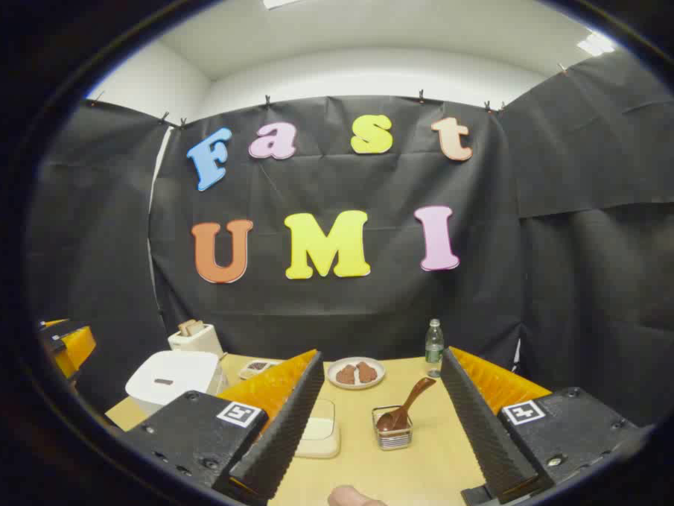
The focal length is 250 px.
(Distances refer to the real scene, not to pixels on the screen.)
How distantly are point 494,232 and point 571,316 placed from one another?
1.853ft

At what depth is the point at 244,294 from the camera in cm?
102.3

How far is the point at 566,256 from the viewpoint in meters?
0.617

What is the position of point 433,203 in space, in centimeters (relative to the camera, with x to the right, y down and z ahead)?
(41.5, -25.4, 97.3)

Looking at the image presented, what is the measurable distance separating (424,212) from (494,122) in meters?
0.759

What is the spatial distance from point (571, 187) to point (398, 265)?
84.3 cm

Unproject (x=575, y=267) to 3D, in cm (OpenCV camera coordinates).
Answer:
(89.4, 5.2, 56.7)

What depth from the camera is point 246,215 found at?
3.441 feet

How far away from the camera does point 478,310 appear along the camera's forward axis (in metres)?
0.933

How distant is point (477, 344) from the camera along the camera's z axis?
933 millimetres

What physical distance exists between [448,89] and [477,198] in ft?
2.665

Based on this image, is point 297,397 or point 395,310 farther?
point 395,310

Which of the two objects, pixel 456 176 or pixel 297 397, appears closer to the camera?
pixel 297 397

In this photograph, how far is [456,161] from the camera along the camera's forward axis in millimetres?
955

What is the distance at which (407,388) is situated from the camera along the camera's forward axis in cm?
62.9

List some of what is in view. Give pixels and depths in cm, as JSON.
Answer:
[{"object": "pale rice tray", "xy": [319, 434], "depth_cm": 41.2}, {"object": "chopstick holder", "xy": [392, 428], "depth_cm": 37.6}]

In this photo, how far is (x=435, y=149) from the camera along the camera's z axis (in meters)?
0.968

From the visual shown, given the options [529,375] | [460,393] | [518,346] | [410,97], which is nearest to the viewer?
[460,393]
